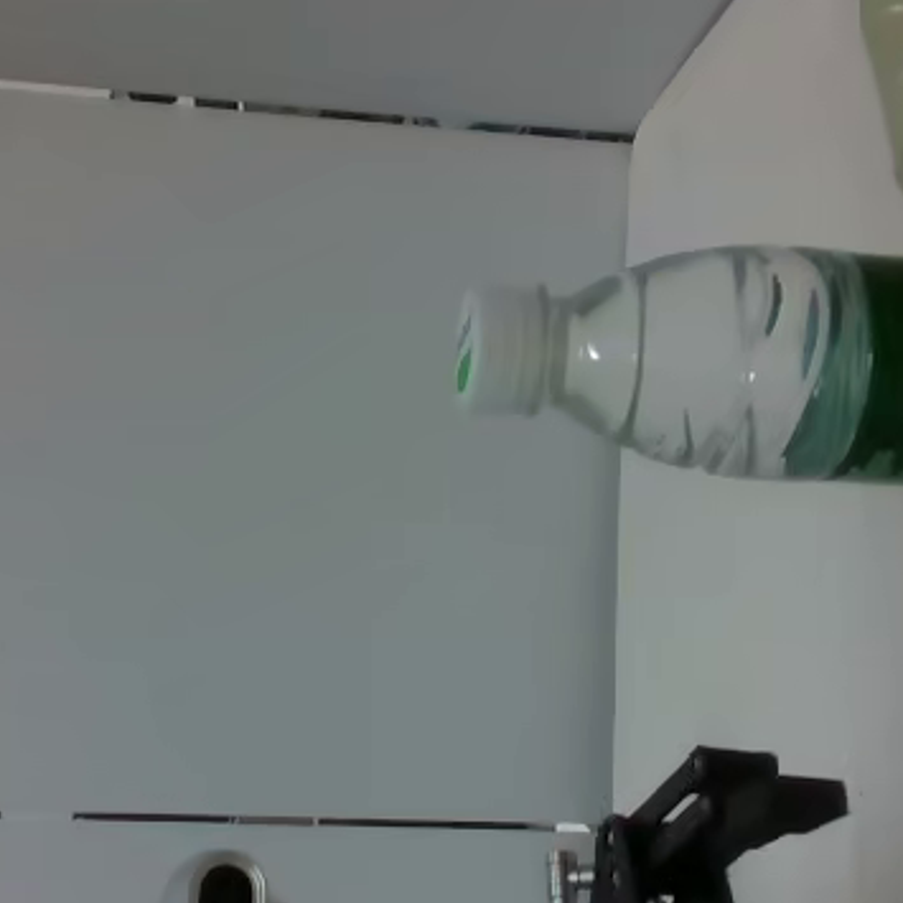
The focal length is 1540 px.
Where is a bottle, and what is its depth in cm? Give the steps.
Pixel: (754, 362)
Edge pixels: (808, 477), (820, 254)
Span in the image = √((820 - 808)² + (477 - 254)²) = 223 px
True span ≈ 5.6 cm
Distance from the camera = focal length × true span / span in the image = 1540 × 5.6 / 223 = 38.7 cm
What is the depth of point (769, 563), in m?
0.659
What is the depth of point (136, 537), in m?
0.865
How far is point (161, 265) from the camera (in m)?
0.868
